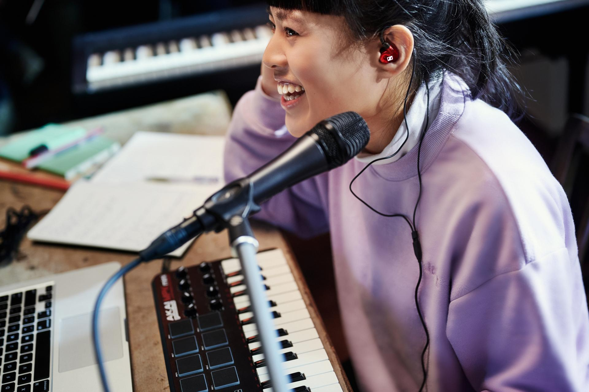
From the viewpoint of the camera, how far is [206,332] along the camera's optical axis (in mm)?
776

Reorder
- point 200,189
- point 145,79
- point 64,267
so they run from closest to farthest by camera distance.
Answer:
point 64,267 < point 200,189 < point 145,79

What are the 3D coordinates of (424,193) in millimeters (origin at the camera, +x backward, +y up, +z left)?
(-833, 4, -210)

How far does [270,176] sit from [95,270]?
0.55 m

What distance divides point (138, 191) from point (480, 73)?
2.45ft

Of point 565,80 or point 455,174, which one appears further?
point 565,80

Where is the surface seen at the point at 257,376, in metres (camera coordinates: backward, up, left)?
(-0.71, -0.25, 0.05)

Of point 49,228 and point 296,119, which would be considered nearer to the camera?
point 296,119

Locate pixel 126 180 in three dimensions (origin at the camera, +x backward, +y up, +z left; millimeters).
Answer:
(-1212, 36, 395)

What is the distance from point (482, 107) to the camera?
32.8 inches

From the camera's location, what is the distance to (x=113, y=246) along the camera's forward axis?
39.3 inches

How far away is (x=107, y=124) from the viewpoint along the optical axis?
146 centimetres

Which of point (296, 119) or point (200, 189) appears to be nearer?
point (296, 119)

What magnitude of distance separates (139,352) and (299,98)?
0.47 m

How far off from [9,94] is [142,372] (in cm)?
254

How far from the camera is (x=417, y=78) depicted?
2.69 feet

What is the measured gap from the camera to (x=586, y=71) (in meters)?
2.28

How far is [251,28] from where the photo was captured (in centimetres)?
201

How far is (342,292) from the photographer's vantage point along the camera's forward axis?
1.09 meters

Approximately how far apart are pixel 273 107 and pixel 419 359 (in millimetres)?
551

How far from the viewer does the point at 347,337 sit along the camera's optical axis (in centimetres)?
108

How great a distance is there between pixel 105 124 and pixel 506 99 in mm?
1061

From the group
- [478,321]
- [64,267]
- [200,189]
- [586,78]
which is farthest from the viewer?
[586,78]
